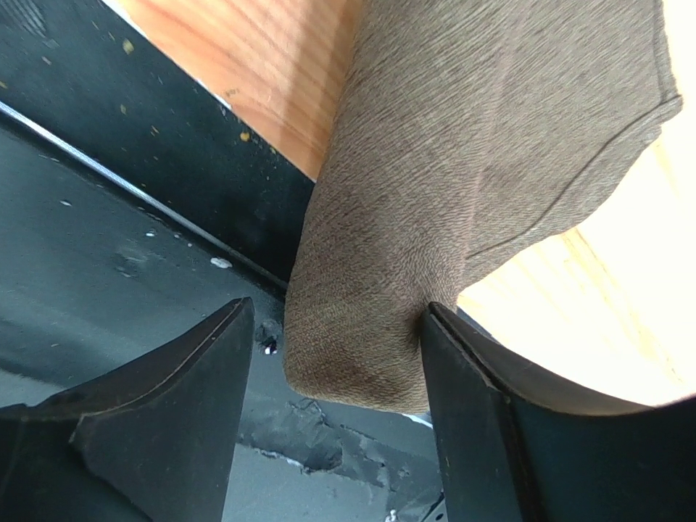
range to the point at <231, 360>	12.0 centimeters
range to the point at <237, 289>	16.2 centimeters
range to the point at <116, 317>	14.5 centimeters
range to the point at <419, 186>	13.9 centimeters
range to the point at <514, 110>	18.3 centimeters
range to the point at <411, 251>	14.2 centimeters
